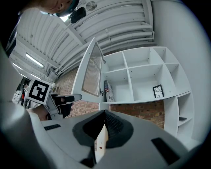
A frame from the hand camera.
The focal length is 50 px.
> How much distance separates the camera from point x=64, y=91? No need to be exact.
136 centimeters.
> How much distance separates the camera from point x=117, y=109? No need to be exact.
62 centimeters.
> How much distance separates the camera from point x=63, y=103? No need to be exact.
12 centimeters.
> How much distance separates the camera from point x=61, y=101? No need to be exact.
12 centimeters.
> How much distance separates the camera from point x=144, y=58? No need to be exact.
59 centimeters.
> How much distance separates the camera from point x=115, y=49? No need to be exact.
111 centimeters.
